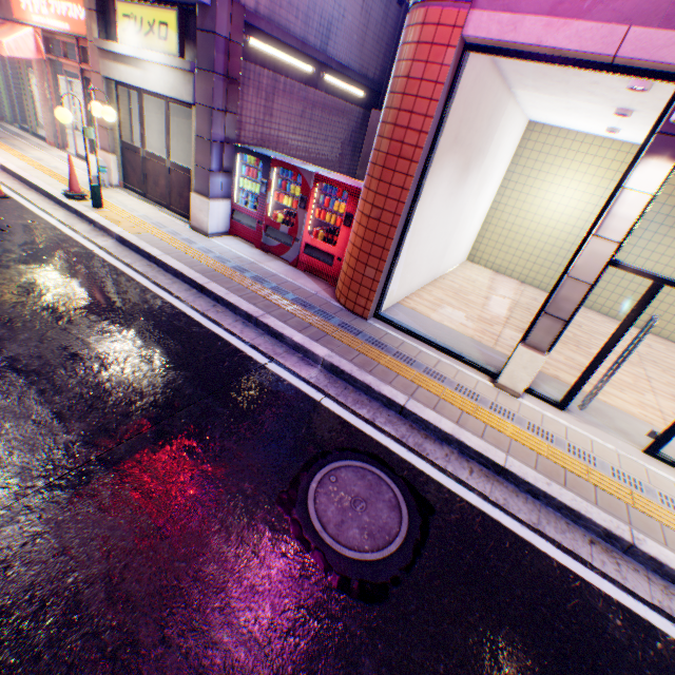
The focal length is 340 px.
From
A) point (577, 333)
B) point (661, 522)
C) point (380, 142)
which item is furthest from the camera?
point (577, 333)

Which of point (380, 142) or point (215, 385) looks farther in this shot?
point (380, 142)

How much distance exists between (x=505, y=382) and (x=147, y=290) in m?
6.23

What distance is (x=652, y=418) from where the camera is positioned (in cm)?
594

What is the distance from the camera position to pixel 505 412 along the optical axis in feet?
16.4

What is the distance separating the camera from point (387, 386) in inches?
191

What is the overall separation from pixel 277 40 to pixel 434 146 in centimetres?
510

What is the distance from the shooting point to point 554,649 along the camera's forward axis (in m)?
2.77

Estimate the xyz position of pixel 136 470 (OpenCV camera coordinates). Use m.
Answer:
(-1.89, 1.26, 3.18)

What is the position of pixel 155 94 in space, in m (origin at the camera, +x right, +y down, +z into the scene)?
(-4.13, -5.51, 7.65)

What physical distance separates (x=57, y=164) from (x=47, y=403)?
34.7ft

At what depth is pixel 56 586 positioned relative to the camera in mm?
2361

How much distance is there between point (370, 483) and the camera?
368 cm

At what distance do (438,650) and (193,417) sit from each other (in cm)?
311

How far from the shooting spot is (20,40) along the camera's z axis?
30.6ft

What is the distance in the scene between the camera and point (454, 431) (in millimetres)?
4383

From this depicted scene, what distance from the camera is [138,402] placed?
3850 mm

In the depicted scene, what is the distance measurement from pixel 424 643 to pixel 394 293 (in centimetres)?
566

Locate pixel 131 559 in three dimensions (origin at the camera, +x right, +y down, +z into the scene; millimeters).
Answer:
(-1586, 1707, 2596)

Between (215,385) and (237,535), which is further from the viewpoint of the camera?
(215,385)

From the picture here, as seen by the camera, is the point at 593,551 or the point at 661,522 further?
the point at 661,522

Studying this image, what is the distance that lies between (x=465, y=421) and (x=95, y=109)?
952 cm

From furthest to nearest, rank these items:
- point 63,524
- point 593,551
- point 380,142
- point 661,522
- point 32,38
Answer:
point 32,38 → point 380,142 → point 661,522 → point 593,551 → point 63,524
